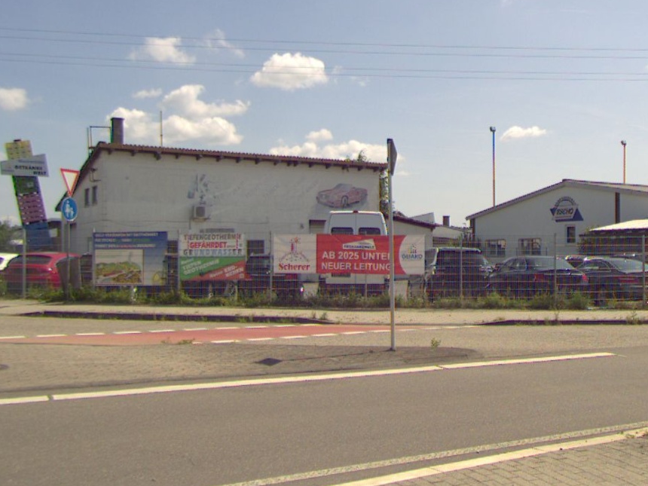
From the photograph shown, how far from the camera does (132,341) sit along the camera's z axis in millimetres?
11195

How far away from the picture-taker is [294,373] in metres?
8.84

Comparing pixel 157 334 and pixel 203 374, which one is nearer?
pixel 203 374

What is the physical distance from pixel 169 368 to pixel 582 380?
15.6 ft

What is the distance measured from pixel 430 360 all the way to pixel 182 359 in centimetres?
316

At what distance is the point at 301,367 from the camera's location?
359 inches

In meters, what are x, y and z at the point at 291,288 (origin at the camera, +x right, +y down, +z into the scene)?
(-0.83, 1.14, 19.75)

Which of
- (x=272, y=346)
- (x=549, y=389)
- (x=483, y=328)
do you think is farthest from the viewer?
(x=483, y=328)

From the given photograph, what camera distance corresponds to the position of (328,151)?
37070 mm

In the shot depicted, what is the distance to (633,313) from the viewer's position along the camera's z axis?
16.7 meters

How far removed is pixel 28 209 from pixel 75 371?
36781 mm

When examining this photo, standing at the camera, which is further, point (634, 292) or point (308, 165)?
point (308, 165)

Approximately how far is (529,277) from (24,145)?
32.8m

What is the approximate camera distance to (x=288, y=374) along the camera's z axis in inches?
331

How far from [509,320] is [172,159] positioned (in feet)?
72.1

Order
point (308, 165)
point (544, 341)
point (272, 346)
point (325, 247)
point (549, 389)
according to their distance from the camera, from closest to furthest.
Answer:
point (549, 389)
point (272, 346)
point (544, 341)
point (325, 247)
point (308, 165)

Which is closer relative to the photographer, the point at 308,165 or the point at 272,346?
the point at 272,346

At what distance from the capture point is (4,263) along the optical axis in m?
23.0

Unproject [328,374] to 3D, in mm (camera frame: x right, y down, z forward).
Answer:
(67, 1465, 8650)

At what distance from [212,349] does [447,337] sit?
407 centimetres

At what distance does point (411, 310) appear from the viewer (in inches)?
699

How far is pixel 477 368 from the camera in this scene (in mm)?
8913

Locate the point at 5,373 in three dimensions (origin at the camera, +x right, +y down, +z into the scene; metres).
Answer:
(-3.53, 1.41, 8.68)
